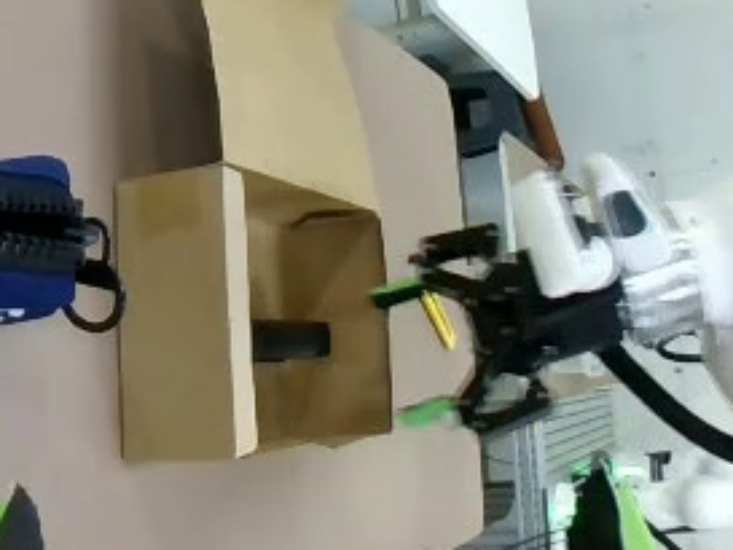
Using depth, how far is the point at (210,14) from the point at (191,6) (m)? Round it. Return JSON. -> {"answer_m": 0.13}
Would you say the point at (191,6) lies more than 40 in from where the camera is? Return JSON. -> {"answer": false}
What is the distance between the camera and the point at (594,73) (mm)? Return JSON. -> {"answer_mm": 3448}
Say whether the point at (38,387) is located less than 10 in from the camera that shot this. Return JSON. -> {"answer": false}
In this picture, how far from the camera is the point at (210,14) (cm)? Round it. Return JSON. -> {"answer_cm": 61}
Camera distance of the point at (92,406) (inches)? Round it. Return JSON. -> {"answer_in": 23}
